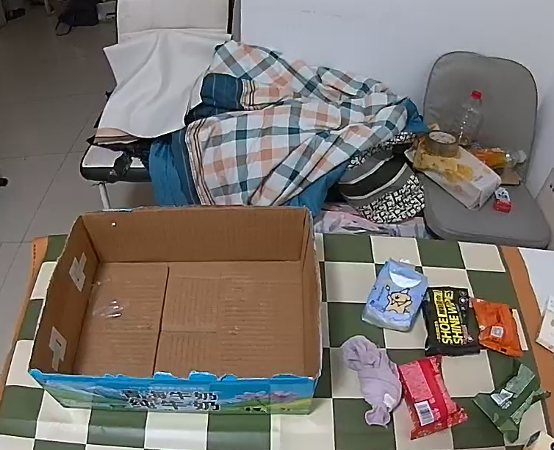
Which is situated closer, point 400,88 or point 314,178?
point 314,178

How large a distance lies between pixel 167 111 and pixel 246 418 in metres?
1.029

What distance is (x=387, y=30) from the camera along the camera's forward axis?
1259 mm

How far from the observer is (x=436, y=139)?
1290 millimetres

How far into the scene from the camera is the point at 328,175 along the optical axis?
1.215 meters

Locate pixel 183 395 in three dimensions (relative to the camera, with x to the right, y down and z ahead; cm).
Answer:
(-10.9, 19.1, 48.0)

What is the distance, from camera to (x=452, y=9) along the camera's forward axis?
1.171 meters

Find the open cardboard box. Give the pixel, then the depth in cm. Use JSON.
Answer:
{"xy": [108, 284], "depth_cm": 65.8}

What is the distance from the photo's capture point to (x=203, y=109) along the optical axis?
1271mm

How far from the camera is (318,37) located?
1304mm

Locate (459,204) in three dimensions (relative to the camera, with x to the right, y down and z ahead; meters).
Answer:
(0.533, -0.079, 1.262)

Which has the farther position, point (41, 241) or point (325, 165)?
point (325, 165)

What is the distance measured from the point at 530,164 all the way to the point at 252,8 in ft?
3.401

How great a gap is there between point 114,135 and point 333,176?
697 millimetres

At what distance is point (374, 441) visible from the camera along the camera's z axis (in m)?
0.510

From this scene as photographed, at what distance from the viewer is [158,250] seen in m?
0.673

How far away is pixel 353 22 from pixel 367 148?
410mm
